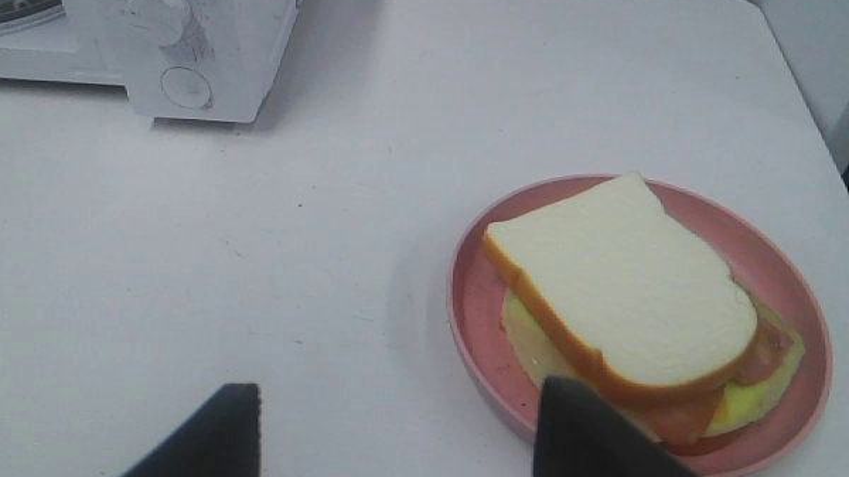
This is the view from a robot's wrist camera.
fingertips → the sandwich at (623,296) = 10.6 inches
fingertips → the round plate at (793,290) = 14.5 inches
